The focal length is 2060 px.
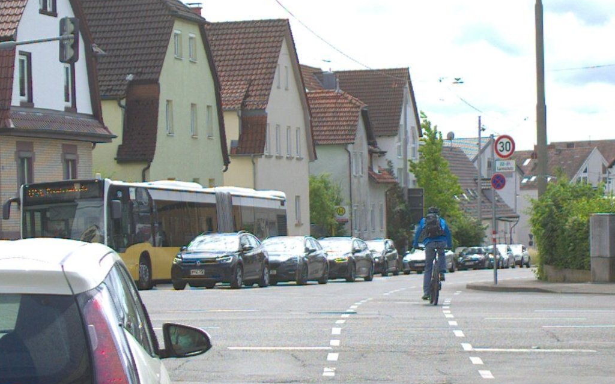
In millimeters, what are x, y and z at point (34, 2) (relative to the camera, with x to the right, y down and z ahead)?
(-8206, -5653, 61716)

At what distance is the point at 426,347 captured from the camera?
2508 cm

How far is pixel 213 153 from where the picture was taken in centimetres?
7862

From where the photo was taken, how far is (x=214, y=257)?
52.8 meters

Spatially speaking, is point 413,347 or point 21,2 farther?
point 21,2

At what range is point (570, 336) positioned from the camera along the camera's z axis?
27.2 metres

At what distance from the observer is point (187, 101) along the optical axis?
7606 centimetres

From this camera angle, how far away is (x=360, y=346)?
24.8m

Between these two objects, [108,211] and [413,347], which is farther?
[108,211]

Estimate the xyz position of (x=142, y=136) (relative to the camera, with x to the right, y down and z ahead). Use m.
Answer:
(-5.94, -1.99, 73.80)

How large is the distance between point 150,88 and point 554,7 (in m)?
21.6

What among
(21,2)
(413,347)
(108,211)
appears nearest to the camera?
(413,347)

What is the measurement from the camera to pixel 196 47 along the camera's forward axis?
77441 millimetres

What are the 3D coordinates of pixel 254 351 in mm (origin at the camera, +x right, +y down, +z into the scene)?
(-615, 1837, 23788)

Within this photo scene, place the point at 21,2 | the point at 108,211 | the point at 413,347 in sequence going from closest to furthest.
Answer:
the point at 413,347 < the point at 108,211 < the point at 21,2

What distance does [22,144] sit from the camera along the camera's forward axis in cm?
6066

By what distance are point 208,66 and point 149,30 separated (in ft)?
10.7

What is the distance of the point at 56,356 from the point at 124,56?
6910 centimetres

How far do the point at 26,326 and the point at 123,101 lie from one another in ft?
222

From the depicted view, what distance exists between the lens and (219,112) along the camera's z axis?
262 feet

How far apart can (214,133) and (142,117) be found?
557 cm

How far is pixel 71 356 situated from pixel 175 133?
67.7 meters
